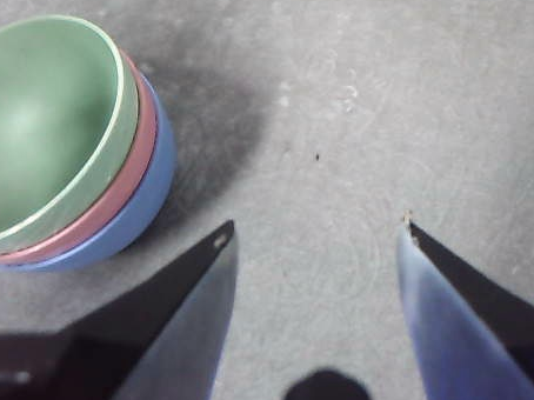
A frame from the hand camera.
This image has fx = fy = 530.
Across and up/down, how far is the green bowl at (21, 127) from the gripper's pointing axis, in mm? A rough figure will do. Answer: Left 208 mm and down 61 mm.
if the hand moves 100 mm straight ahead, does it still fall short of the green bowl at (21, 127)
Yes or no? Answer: Yes.
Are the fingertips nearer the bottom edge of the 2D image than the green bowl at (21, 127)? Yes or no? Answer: Yes.
